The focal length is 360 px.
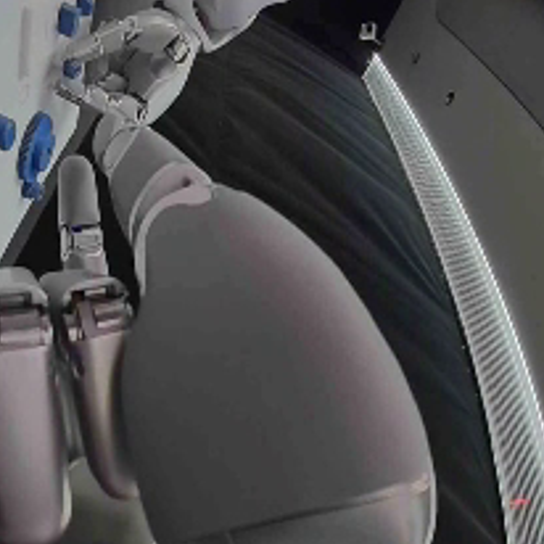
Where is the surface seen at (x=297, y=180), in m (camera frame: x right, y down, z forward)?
(0.112, -0.305, 1.511)

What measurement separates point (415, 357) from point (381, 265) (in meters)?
0.352

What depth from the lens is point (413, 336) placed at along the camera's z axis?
1401 millimetres

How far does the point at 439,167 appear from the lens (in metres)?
2.251

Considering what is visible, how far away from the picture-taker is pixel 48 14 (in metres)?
0.222

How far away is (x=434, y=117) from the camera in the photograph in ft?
7.990

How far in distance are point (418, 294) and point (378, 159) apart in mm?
910

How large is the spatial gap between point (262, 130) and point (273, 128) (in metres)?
0.097

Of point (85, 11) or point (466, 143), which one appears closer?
point (85, 11)

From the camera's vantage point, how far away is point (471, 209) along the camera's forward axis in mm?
1950

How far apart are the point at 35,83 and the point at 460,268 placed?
2.001 m

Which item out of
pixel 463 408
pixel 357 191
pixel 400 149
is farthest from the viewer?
pixel 400 149

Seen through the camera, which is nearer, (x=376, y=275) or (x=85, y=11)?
(x=85, y=11)

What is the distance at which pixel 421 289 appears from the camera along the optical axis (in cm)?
164.3

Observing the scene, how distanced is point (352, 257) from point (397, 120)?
174.0cm

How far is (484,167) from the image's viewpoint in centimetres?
188.7

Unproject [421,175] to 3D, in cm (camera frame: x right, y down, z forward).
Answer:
(102.0, -48.8, 231.9)

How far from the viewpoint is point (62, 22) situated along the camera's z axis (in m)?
0.239

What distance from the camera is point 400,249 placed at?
5.638ft

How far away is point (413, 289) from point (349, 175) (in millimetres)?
567

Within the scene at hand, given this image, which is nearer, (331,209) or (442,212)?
(331,209)

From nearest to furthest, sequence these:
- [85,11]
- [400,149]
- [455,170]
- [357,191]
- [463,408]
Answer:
[85,11] → [463,408] → [357,191] → [455,170] → [400,149]

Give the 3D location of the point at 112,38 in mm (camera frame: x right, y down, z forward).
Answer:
(-149, -187, 294)
